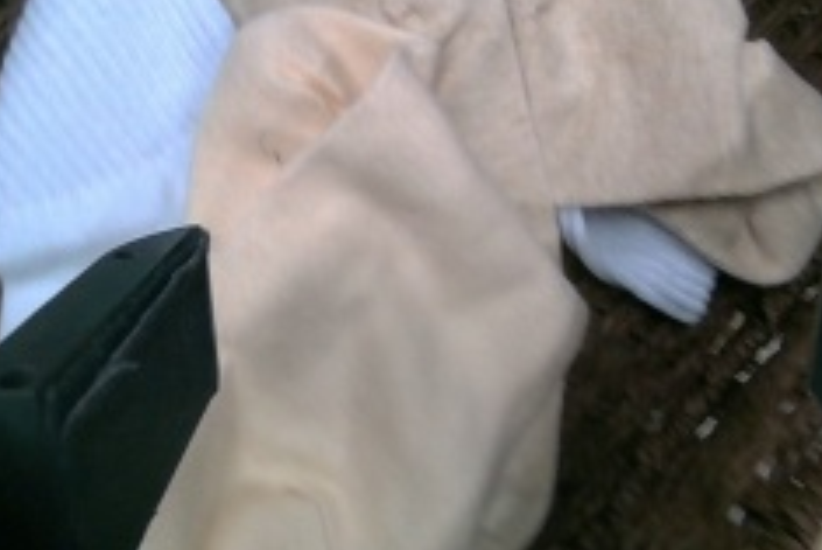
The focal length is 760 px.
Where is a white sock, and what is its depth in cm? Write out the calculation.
Location: (634, 253)
Opposite edges: (558, 211), (712, 294)
Apparent size = √((712 − 558)² + (294 − 211)²) = 175 px
Actual size ≈ 4.7 cm
Distance from the camera = focal length × actual size ÷ apparent size = 760 × 4.7 ÷ 175 = 20.4 cm
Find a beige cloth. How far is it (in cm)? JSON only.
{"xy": [494, 71], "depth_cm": 18.2}
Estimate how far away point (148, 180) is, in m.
0.171
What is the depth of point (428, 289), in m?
0.164
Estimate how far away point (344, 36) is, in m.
0.165
